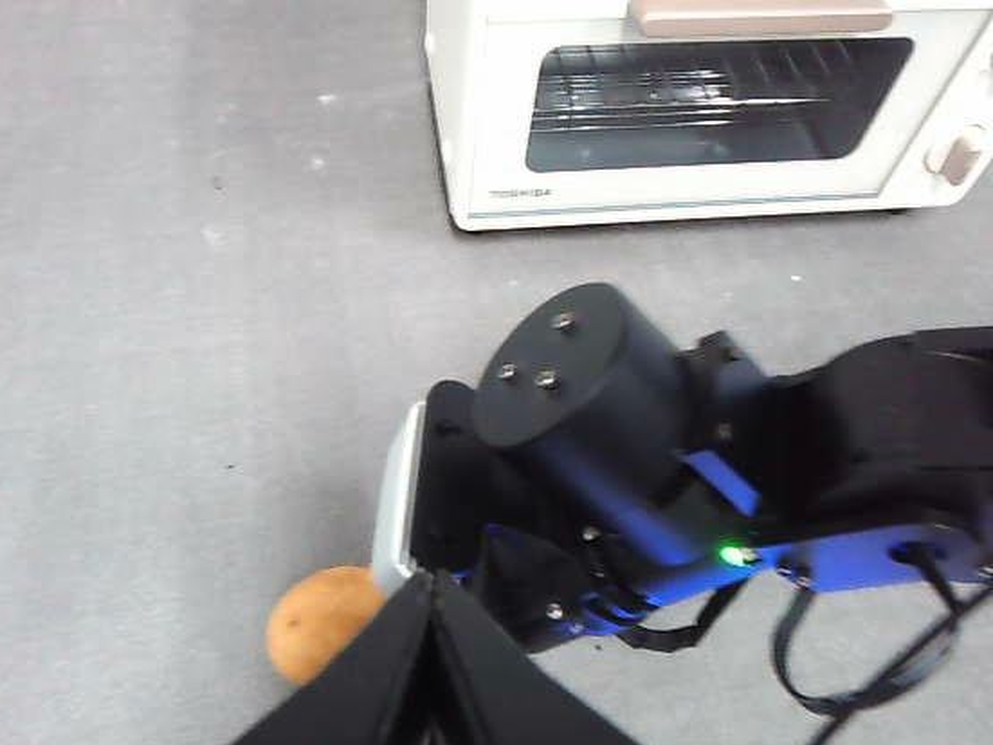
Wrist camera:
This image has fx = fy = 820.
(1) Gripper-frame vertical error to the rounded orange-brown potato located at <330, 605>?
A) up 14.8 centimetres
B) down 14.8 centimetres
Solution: B
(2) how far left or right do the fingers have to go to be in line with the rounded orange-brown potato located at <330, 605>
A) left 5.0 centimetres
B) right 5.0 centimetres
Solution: A
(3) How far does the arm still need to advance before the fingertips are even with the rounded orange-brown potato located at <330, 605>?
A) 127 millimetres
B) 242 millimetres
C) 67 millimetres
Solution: B
